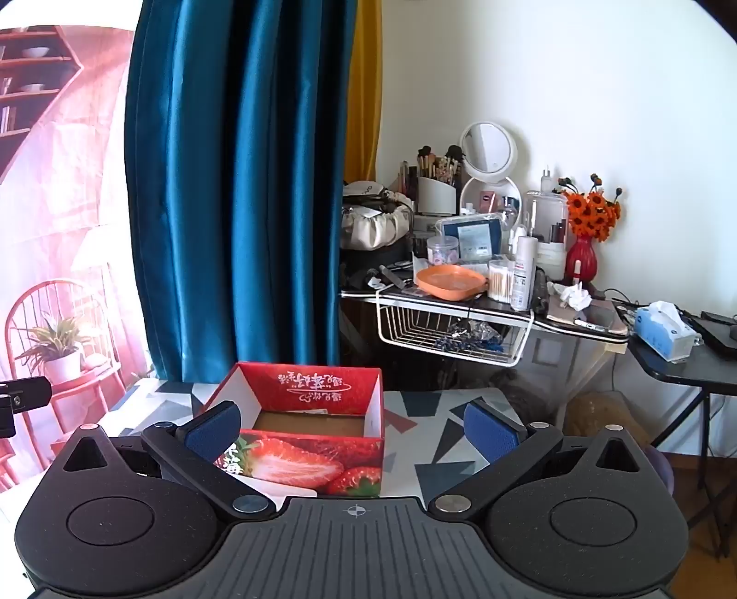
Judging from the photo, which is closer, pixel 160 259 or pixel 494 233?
pixel 160 259

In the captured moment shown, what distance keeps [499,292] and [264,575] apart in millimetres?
784

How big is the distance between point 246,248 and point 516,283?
22.96 inches

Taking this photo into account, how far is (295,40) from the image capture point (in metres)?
0.590

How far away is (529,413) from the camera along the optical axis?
1.266m

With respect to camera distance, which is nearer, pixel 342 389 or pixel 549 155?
pixel 342 389

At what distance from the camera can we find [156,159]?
0.580m

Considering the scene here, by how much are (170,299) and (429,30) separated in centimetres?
131.0

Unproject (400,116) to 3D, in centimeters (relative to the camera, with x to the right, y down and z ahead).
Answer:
(16.7, -73.9, 107.2)

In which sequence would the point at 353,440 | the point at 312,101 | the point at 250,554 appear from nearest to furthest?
the point at 250,554, the point at 353,440, the point at 312,101

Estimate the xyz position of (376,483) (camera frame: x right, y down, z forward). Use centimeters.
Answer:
(3.6, 26.5, 52.1)

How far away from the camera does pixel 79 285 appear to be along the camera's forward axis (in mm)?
869

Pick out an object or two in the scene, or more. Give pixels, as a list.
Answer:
- tissue box (663,330)

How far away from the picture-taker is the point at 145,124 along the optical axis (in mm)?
530

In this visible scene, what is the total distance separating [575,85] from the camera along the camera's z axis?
2.786ft

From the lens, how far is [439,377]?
3.782 ft

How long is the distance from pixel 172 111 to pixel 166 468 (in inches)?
27.71

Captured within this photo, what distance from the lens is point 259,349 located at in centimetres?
82.1
